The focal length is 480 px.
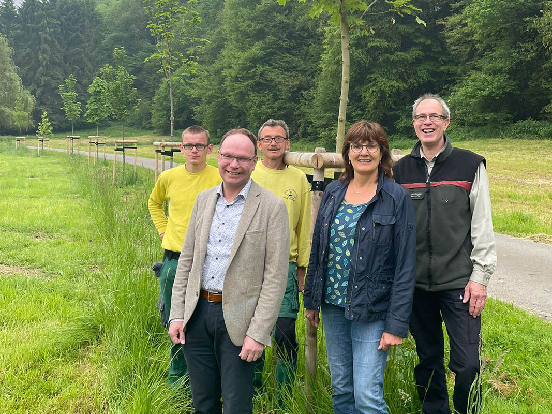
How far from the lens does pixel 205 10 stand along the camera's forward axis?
2649 inches

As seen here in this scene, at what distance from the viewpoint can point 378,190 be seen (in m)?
2.50

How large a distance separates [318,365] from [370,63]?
3749 cm

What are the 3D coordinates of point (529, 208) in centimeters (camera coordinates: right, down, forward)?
(551, 4, 1037)

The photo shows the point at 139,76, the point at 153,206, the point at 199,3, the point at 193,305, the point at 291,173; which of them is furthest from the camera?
the point at 139,76

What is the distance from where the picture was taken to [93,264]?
656cm

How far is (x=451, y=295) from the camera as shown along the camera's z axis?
8.91 ft

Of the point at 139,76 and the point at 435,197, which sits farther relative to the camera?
the point at 139,76

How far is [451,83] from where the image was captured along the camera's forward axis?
37953mm

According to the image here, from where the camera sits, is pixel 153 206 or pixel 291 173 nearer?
pixel 291 173

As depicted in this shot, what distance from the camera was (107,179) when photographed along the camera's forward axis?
405 inches

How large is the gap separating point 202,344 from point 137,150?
3540 cm

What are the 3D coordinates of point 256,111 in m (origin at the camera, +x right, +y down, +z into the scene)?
(-1.78, -8.69, 43.43)

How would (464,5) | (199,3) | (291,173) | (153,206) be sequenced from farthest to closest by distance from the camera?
1. (199,3)
2. (464,5)
3. (153,206)
4. (291,173)

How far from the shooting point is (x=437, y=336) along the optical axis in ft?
9.78

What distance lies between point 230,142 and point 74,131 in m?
76.0

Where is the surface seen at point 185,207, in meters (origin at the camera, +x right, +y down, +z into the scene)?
(-0.70, 0.01, 3.75)

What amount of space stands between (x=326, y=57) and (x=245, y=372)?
35822 mm

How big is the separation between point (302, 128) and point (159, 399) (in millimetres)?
40834

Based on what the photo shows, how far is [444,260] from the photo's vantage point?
2.70m

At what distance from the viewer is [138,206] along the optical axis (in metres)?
6.95

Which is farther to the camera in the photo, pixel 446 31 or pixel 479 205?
pixel 446 31

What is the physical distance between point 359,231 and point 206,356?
1.06m
